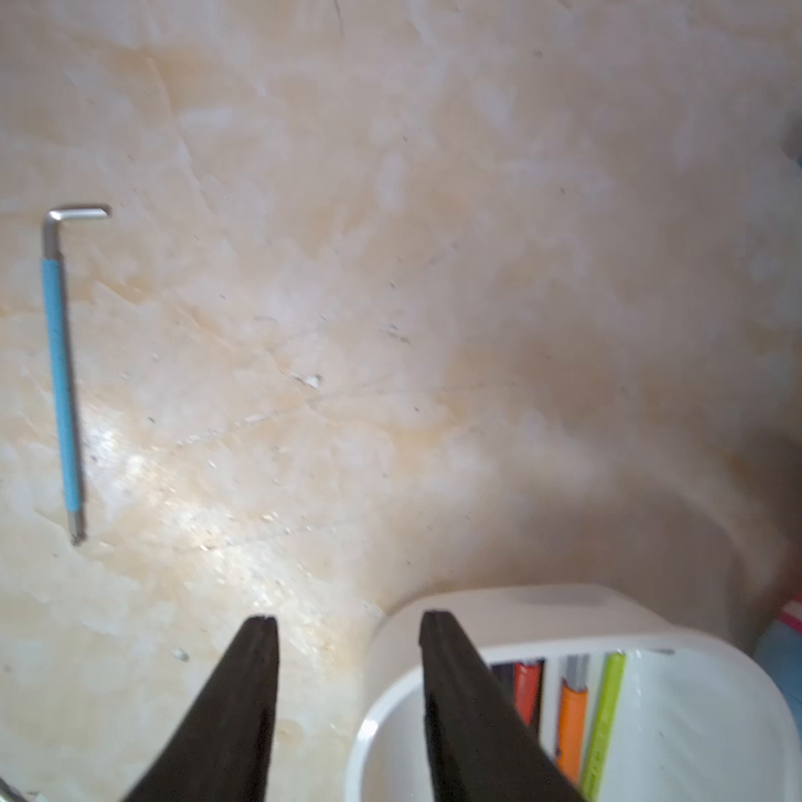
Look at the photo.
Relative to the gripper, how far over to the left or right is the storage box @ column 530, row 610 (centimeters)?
8.0 cm to the right

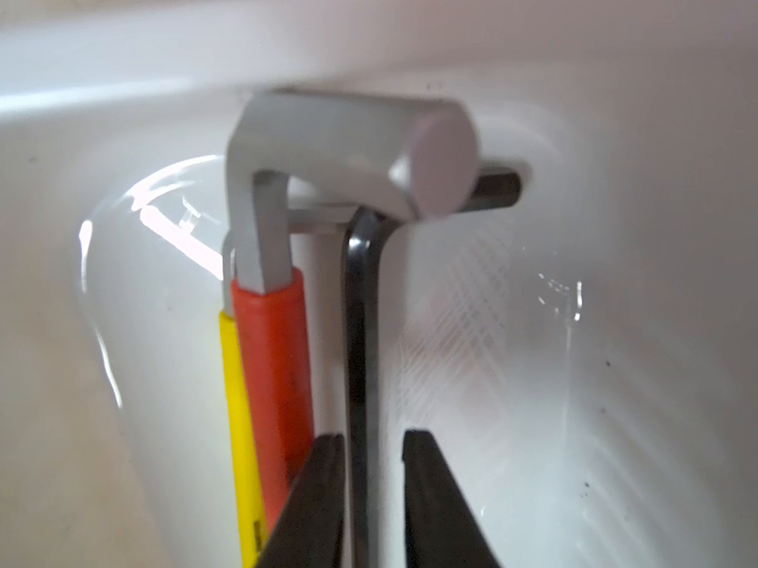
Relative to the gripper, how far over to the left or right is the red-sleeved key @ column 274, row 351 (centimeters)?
1.7 cm to the left

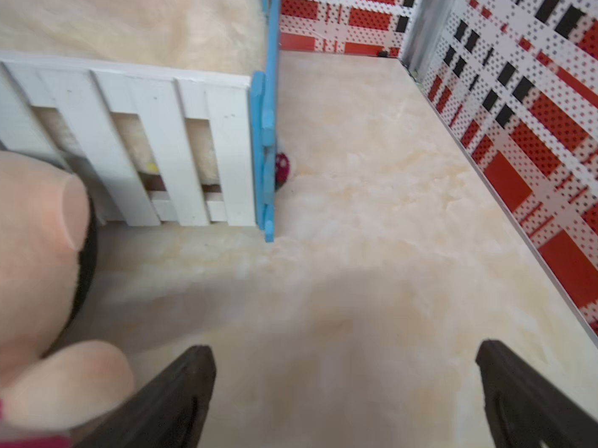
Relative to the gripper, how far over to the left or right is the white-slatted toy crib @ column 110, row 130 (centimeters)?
11.5 cm to the left

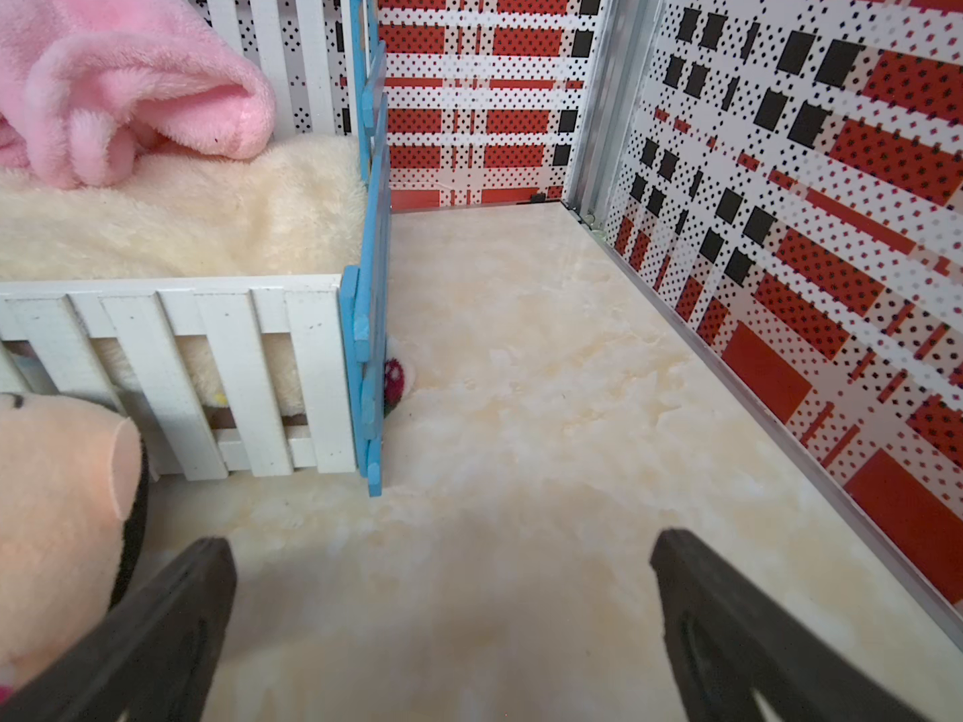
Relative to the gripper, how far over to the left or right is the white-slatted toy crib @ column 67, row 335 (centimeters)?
13.4 cm to the left

